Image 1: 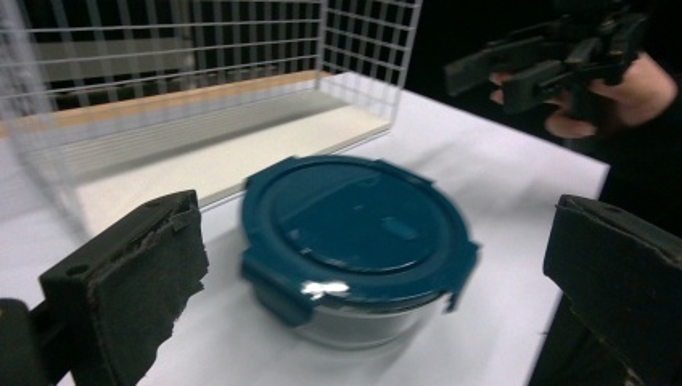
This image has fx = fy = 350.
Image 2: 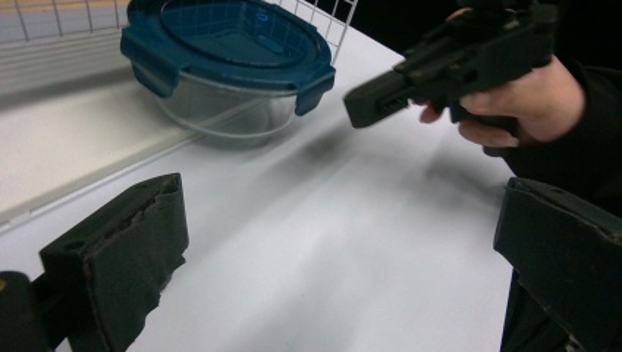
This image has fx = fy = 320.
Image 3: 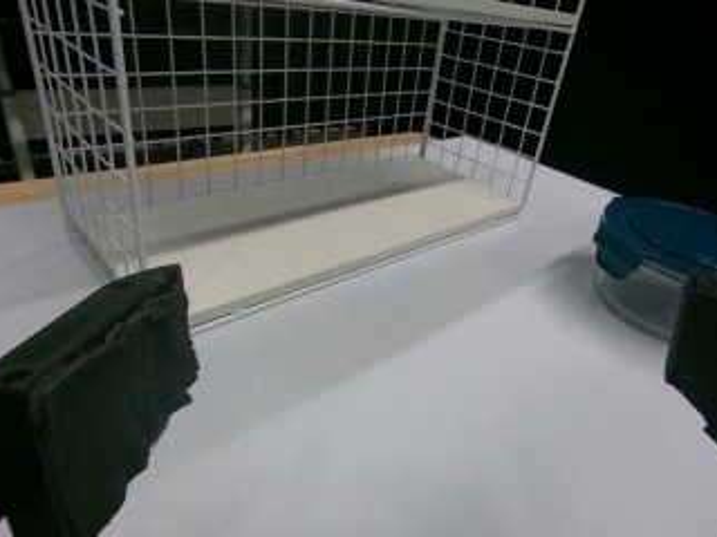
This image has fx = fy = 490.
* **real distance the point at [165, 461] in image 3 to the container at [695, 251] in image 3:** 14.5 inches
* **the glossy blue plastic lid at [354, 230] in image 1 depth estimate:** 8.2 inches
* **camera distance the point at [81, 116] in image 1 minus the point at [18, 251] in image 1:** 7.2 inches
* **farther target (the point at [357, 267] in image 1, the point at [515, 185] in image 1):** the point at [515, 185] in image 1
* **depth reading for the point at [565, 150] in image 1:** 21.8 inches
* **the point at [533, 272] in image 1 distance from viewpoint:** 11.8 inches
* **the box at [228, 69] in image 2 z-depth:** 7.9 inches
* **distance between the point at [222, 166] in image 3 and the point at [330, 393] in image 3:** 13.4 inches
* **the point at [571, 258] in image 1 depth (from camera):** 3.1 inches
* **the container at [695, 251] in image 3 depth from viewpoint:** 13.4 inches
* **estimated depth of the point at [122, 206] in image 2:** 2.7 inches
